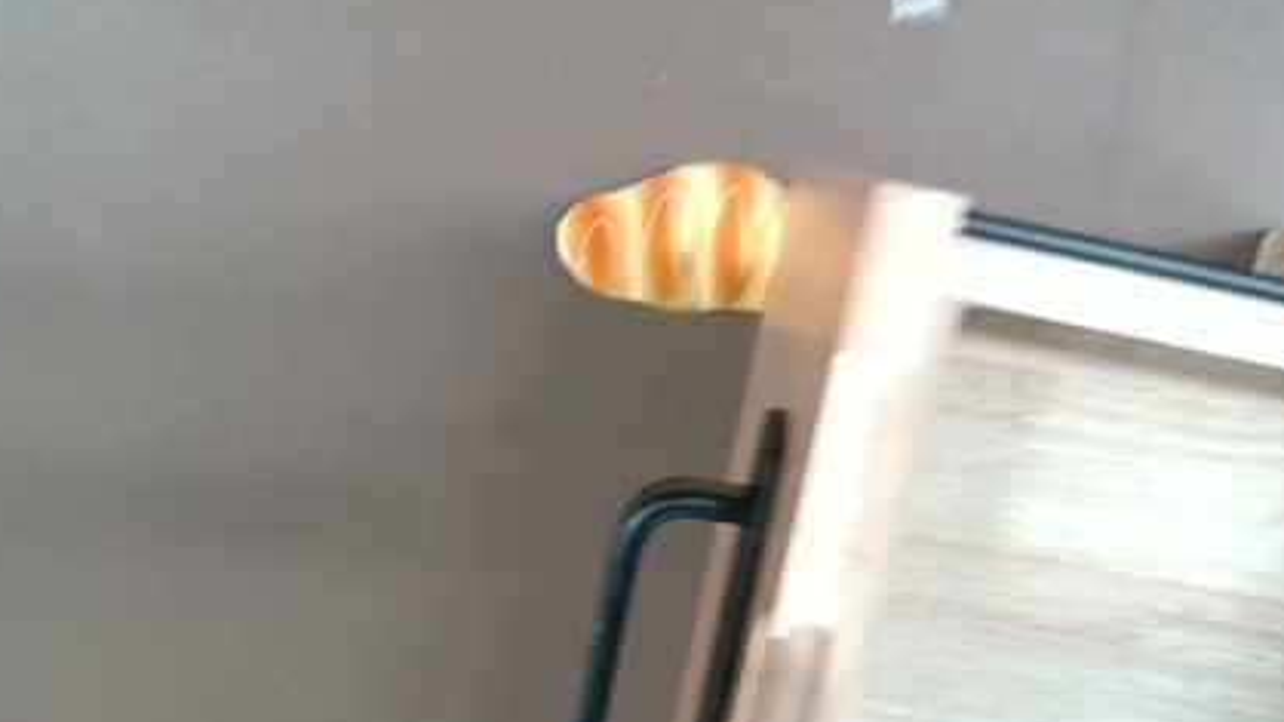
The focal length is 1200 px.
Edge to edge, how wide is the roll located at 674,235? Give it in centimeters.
about 5.8 cm

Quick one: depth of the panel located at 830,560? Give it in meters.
about 0.235 m

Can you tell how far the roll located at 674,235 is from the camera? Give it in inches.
about 19.4 in

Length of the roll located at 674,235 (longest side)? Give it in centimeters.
about 9.4 cm

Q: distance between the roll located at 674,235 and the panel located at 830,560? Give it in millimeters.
about 278 mm

